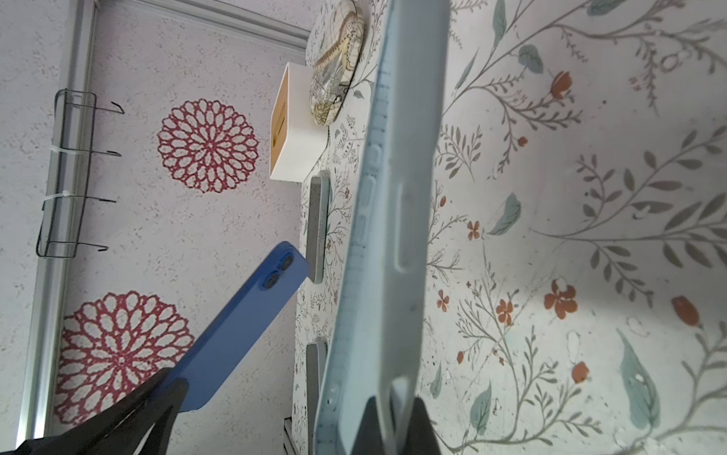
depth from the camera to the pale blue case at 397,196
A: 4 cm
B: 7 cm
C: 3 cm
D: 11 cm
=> B
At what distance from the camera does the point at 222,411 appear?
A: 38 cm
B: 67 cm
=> B
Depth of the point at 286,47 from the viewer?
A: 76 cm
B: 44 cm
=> A
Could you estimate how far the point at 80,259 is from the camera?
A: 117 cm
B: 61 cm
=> B
